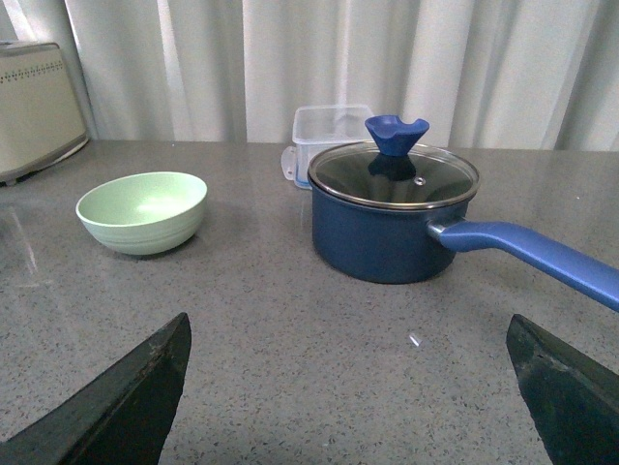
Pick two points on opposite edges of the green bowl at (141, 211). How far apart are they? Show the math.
True size ~ 12.6 cm
Opposite edges: (76, 213), (203, 213)
Size in the image = 203 - 76 = 127 px
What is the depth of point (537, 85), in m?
0.678
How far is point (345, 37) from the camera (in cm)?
65.2
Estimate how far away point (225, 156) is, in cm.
69.6
